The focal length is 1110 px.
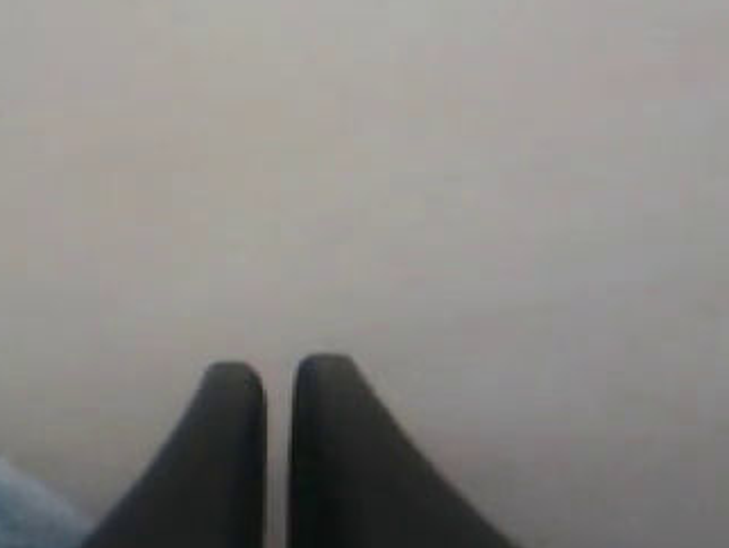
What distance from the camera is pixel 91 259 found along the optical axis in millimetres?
144

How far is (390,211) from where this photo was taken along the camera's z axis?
14.9cm

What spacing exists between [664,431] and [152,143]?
0.248 feet

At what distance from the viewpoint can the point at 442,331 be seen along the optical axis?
14.5 cm

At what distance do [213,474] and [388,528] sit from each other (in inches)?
0.61

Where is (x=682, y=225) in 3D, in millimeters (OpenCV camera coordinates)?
(42, -7, 151)

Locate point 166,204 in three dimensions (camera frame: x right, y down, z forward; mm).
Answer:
(-26, -9, 147)

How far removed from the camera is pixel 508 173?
0.152m

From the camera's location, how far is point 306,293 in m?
0.145

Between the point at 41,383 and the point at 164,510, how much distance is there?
0.061 m

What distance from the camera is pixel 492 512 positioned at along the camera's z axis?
0.457ft

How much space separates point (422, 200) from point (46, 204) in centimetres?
5.0

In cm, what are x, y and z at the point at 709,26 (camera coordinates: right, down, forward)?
(4.8, -3.5, 15.9)

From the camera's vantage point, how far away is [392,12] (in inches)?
6.19

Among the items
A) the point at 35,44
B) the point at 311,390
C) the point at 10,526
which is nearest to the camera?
the point at 311,390

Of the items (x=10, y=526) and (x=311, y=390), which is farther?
(x=10, y=526)

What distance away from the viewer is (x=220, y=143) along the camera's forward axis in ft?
0.492

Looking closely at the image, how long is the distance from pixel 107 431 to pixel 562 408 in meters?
0.057

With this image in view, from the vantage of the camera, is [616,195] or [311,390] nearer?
[311,390]

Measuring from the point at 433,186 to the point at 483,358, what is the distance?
0.024 m

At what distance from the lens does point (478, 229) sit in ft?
0.489

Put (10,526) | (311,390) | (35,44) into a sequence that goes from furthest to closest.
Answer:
(35,44)
(10,526)
(311,390)

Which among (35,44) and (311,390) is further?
(35,44)
